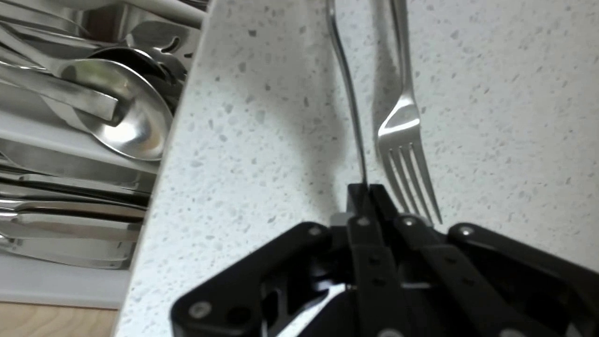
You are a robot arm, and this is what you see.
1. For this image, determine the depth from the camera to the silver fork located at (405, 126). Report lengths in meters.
From where the picture was taken, the silver fork located at (405, 126) is about 0.179 meters away.
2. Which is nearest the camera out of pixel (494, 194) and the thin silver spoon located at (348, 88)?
Of pixel (494, 194) and the thin silver spoon located at (348, 88), the lower depth value goes to the thin silver spoon located at (348, 88).
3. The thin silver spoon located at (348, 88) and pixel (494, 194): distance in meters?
Going straight from the thin silver spoon located at (348, 88) to pixel (494, 194) covers 0.131 meters.
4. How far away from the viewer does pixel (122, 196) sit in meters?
The camera sees pixel (122, 196) at a depth of 0.296 meters.
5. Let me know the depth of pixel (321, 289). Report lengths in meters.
Pixel (321, 289) has a depth from the camera of 0.124 meters.
